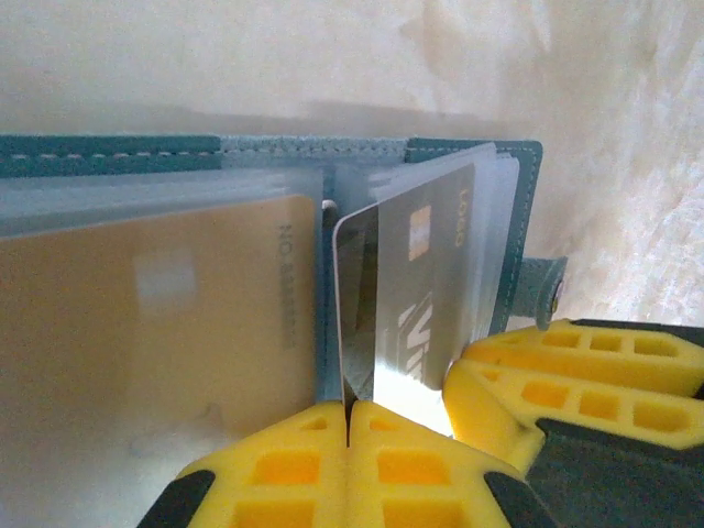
What distance is the spot at pixel [340, 438] from the camera at? Use m.
Answer:
Roughly 0.074 meters from the viewpoint.
What distance is the spot at pixel [318, 64] from the camera at? Use m.
Answer:
Roughly 0.083 meters from the viewpoint.
What distance is the spot at pixel [207, 466] from the camera at? Use m.
Answer:
Roughly 0.065 meters from the viewpoint.
What distance is the spot at pixel [410, 253] from the camera at? Use m.
Answer:
Roughly 0.095 meters from the viewpoint.
What distance is the spot at pixel [386, 378] from the camera at? Use m.
Answer:
Roughly 0.102 meters from the viewpoint.
